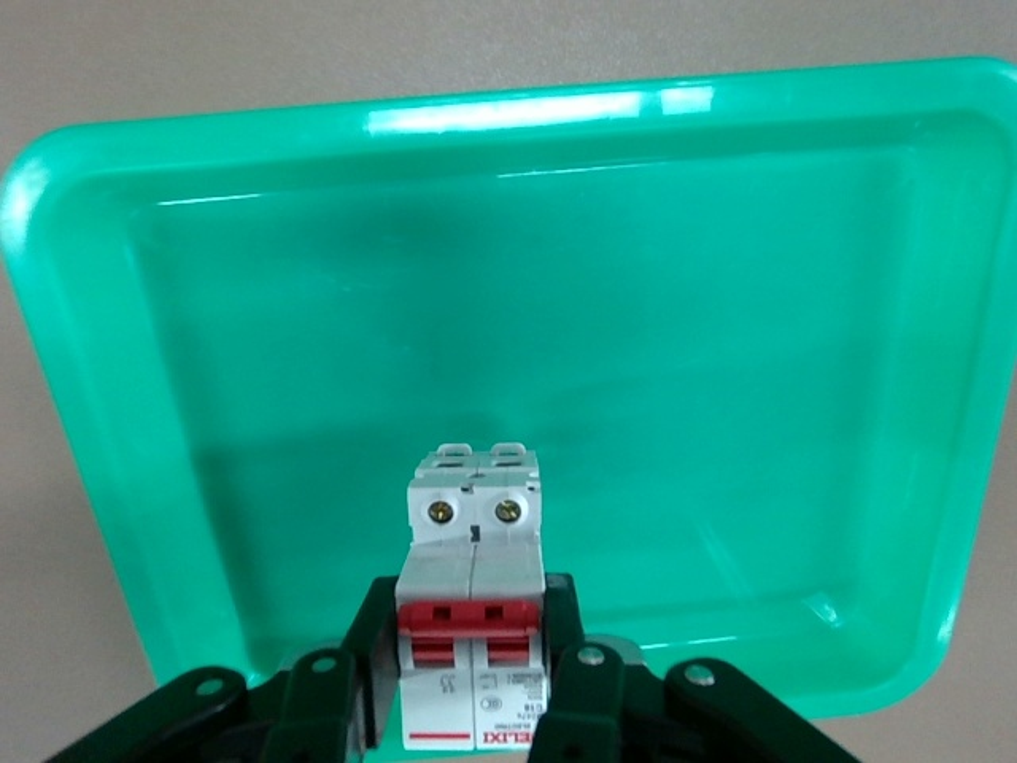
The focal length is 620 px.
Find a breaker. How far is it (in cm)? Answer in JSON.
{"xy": [471, 579], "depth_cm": 14.8}
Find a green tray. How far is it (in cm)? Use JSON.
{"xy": [725, 293], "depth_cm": 23.0}
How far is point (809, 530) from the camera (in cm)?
26.9
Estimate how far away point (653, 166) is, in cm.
21.3
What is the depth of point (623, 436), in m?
0.249
